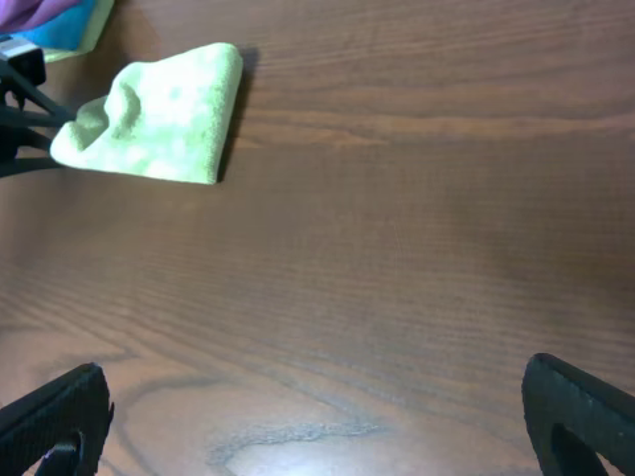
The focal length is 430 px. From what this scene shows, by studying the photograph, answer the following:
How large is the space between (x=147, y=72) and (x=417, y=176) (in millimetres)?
277

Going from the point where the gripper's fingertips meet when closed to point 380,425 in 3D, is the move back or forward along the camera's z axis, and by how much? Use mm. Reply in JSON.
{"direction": "forward", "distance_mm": 144}

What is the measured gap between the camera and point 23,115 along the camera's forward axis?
0.342 meters

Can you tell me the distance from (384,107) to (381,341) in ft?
0.547

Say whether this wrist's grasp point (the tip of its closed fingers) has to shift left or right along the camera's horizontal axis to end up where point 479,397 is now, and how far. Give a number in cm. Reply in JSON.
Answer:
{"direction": "right", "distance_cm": 8.7}

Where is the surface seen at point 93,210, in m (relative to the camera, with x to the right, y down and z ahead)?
(-0.215, -0.026, 0.403)

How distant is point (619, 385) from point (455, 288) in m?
0.087

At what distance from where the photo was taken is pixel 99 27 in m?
0.516

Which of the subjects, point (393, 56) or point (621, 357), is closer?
point (621, 357)

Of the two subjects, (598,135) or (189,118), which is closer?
(598,135)

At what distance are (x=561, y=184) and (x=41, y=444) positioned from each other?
0.863 ft

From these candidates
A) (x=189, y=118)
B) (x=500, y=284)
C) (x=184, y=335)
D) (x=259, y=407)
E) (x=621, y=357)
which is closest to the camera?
(x=621, y=357)

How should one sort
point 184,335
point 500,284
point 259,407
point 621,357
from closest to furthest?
point 621,357
point 500,284
point 259,407
point 184,335

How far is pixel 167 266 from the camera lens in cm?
34.2

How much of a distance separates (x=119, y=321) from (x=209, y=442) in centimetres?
12.8

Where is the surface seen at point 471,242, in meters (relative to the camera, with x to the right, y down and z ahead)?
(0.090, 0.003, 0.254)

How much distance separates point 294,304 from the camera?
0.286 meters

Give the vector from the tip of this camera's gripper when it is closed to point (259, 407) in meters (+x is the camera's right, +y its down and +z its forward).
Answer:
(-0.034, 0.073, 0.175)

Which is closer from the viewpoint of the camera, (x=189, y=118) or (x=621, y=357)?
(x=621, y=357)

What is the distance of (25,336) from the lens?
38.0cm

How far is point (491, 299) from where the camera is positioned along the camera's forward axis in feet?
0.785

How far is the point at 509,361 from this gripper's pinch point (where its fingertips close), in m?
0.169

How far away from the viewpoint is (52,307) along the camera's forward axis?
1.245 feet

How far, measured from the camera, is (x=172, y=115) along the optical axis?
358 mm

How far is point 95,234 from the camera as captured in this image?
391mm

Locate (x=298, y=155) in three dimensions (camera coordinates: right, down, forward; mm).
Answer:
(-15, -63, 329)

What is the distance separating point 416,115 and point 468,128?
38 millimetres
